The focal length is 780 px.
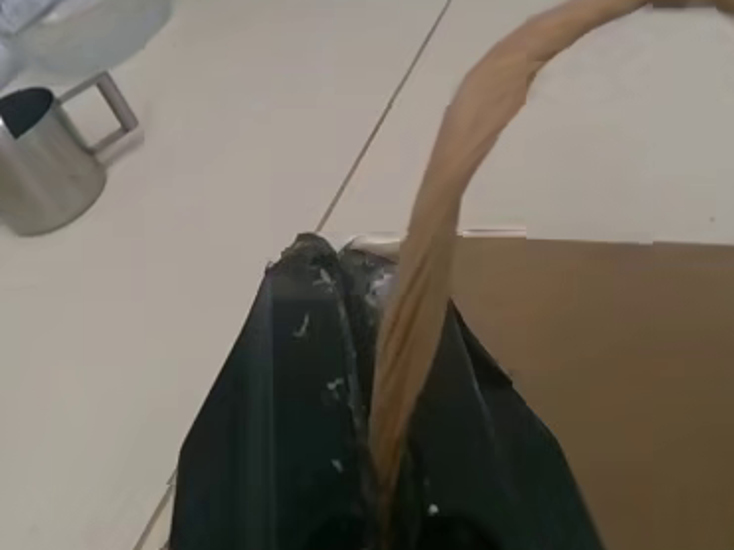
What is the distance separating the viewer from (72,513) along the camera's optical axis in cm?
32.7

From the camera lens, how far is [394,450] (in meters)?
0.062

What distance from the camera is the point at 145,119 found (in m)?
0.552

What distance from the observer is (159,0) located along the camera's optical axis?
665mm

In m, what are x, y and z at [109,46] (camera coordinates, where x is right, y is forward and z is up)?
(-0.221, 0.636, 0.197)

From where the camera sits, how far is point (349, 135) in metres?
0.462

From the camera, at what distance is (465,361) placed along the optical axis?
6.8 cm

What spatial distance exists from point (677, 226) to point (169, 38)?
0.467m

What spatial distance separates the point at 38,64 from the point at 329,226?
376 mm

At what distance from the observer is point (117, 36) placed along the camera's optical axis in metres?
0.637

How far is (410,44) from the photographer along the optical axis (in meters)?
0.512

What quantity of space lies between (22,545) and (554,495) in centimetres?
32.0

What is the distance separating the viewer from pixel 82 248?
46.4 centimetres

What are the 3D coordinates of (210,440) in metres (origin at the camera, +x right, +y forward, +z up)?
(-0.013, 0.063, -0.013)

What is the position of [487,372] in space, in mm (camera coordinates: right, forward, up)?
(10, 68, -8)
